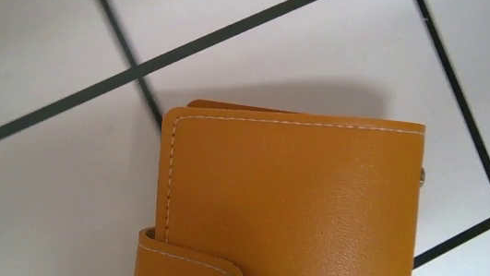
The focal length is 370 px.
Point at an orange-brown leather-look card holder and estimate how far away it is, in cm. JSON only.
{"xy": [293, 202], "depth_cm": 10.0}
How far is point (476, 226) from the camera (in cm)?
13.1
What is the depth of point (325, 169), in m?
0.100
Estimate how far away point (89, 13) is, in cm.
11.5
